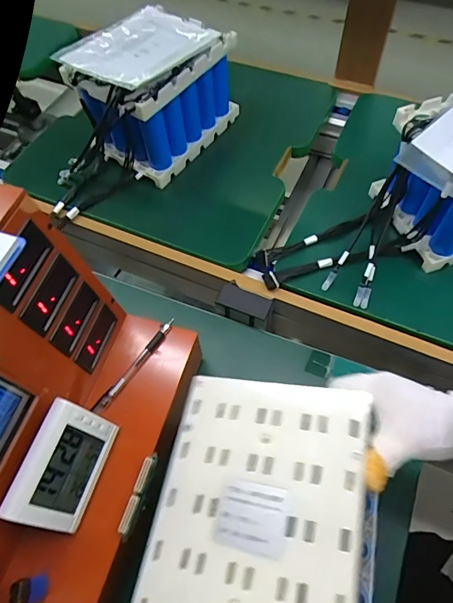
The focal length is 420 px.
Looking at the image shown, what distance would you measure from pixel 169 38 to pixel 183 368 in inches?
21.05

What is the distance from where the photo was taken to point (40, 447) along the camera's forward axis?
1.326 feet

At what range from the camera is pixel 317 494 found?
1.129 ft

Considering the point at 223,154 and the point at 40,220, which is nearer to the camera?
the point at 40,220

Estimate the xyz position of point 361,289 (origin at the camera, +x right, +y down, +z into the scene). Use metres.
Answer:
(0.193, -0.017, 0.597)

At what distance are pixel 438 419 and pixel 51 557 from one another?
1.302 ft

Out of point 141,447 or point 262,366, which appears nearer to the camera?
point 141,447

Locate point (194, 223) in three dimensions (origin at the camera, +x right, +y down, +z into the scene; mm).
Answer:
(-57, -140, 747)

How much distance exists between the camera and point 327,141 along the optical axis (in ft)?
2.935

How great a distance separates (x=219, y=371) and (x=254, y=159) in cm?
46.4

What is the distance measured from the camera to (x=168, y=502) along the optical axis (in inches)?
15.18

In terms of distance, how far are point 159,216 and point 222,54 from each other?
0.929ft

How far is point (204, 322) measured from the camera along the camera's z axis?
64.5cm

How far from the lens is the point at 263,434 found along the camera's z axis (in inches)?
15.20

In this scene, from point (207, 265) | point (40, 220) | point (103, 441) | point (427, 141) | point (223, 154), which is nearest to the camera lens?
point (40, 220)

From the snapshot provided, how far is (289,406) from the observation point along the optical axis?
390 millimetres

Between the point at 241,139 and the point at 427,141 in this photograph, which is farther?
the point at 241,139

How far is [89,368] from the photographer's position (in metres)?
0.507

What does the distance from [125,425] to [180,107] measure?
501 mm

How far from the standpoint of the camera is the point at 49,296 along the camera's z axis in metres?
0.425

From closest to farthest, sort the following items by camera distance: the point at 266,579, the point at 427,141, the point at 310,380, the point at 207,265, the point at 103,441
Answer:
1. the point at 266,579
2. the point at 103,441
3. the point at 427,141
4. the point at 310,380
5. the point at 207,265

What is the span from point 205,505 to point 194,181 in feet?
1.852

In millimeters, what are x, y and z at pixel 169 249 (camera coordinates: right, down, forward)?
(-91, -83, 674)
